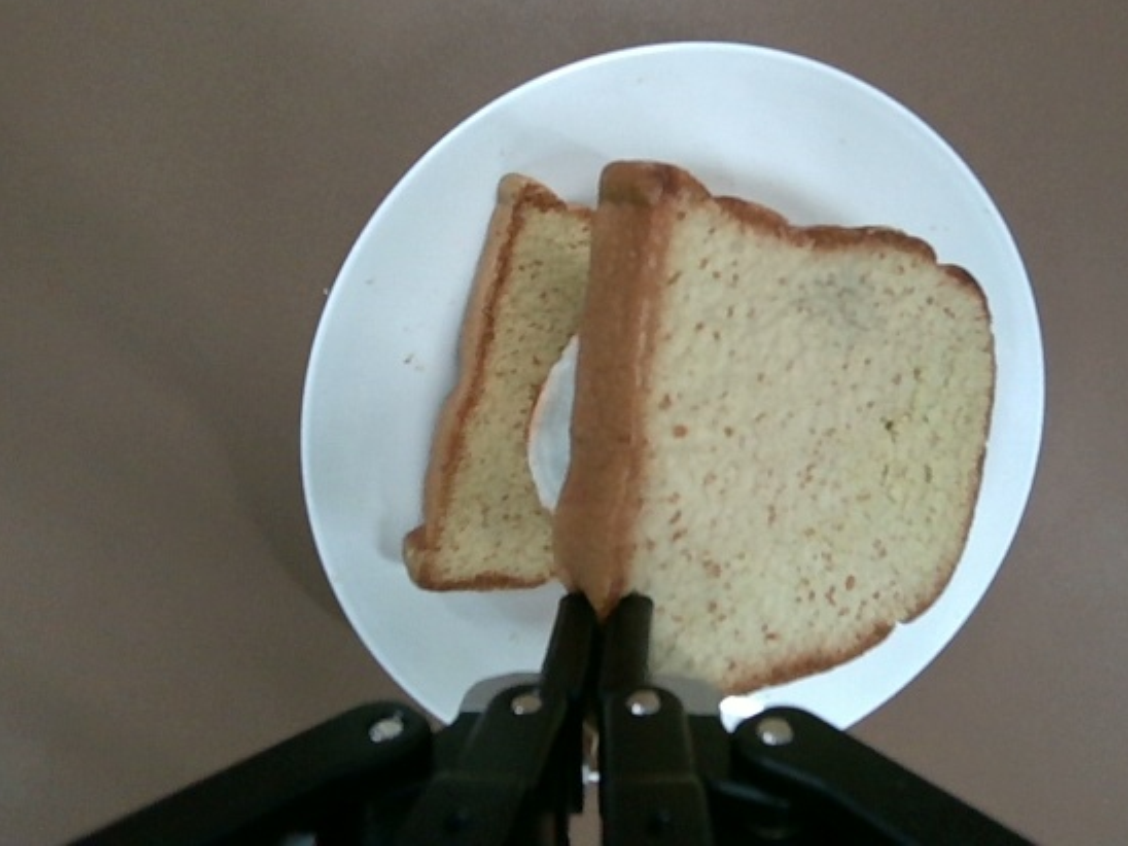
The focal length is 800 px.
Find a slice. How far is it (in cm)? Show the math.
Location: (787, 388)
Edge pixels: (744, 690), (803, 228)
Size in the image = √((803 − 744)² + (690 − 228)²) = 466 px
Real size ≈ 10.3 cm
Depth = focal length × real size / size in the image = 800 × 10.3 / 466 = 17.7 cm
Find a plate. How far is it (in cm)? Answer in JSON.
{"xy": [772, 126], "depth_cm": 23.2}
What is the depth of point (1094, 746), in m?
0.337
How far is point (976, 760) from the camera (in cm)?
32.4
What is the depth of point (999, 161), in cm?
27.7
